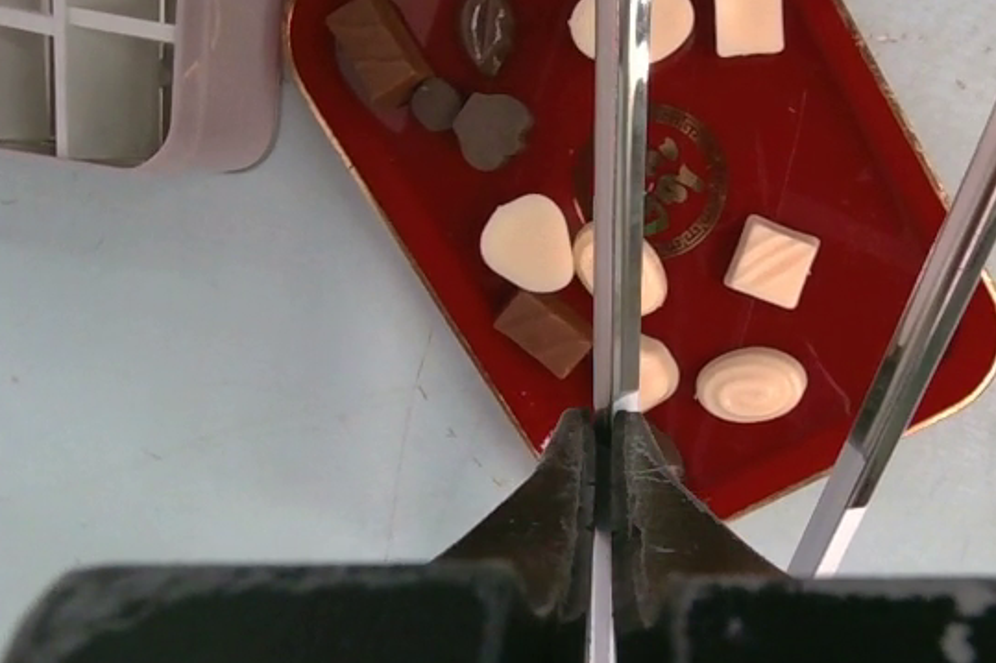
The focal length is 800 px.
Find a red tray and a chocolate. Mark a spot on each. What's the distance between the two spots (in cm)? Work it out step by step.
Red tray: pixel (782, 124), depth ≈ 27.4 cm
Chocolate: pixel (544, 327), depth ≈ 28.5 cm
Difference across the image ≈ 10.9 cm
Depth difference = 28.5 - 27.4 = 1.1 cm
Total distance = √(difference across the image² + depth difference²) = √(10.9² + 1.1²) = 11.0 cm
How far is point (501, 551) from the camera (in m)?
0.08
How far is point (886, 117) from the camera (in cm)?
25.9
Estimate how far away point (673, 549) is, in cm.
8.2
